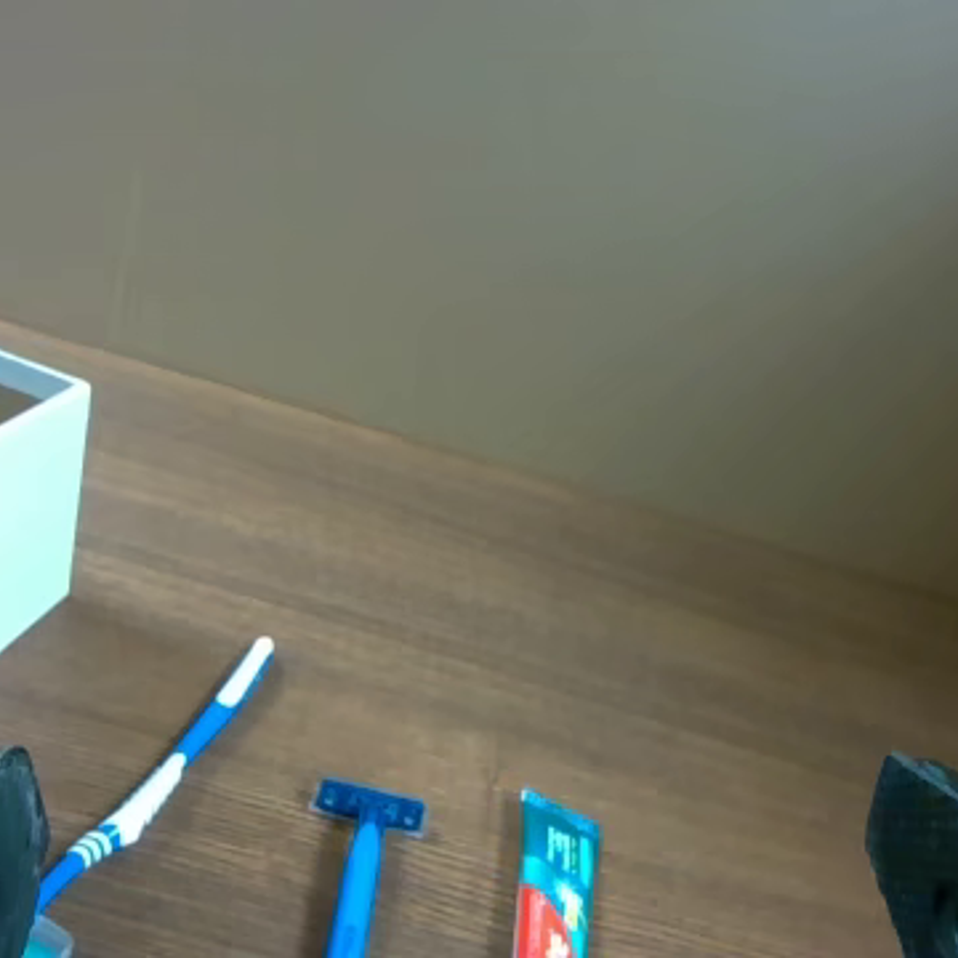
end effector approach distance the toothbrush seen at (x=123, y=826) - 0.13 m.
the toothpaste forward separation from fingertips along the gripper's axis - 0.17 m.
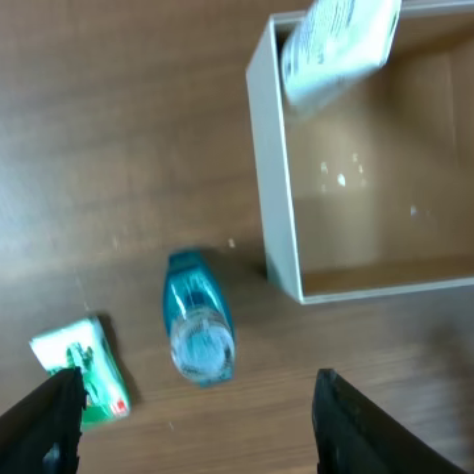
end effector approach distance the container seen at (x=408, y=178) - 0.30 m.
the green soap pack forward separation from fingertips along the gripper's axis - 0.21 m.
